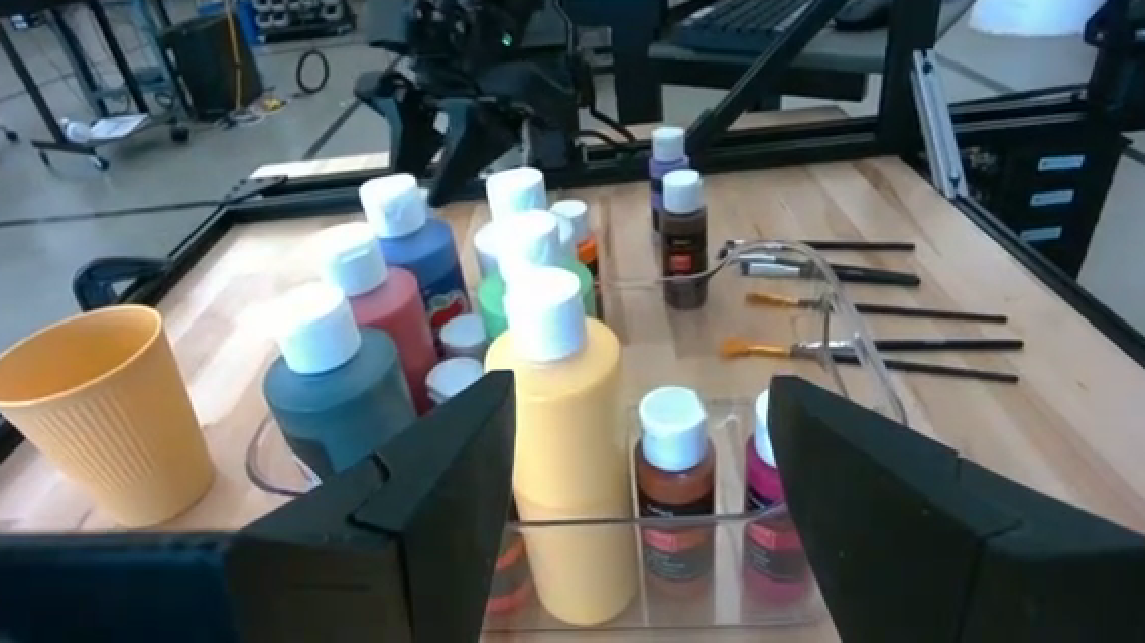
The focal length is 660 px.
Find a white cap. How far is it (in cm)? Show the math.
Position in the image: (674, 420)
Edges: (671, 387), (676, 469)
Span in the image = √((676 - 671)² + (469 - 387)²) = 82 px
True span ≈ 3.2 cm
Depth = focal length × true span / span in the image = 660 × 3.2 / 82 = 25.8 cm
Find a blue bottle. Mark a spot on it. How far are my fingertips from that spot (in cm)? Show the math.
Where the fingertips would meet: at (644, 400), depth ≈ 11.0 cm
Blue bottle: at (414, 236), depth ≈ 31.8 cm
Ahead = object depth - fingertip depth = 31.8 - 11.0 = 20.8 cm
Right of the fingertips ≈ -9.3 cm
Down from the fingertips ≈ -4.3 cm
Straight-line distance = √(ahead² + right² + down²) = √(20.8² + (-9.3)² + (-4.3)²) = 23.2 cm
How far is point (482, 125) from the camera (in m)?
0.459
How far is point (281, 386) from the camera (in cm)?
23.1
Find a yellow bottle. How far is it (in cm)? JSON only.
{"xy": [559, 347], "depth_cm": 22.1}
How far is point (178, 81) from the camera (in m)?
3.877
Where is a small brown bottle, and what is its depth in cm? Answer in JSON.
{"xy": [684, 222], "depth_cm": 45.7}
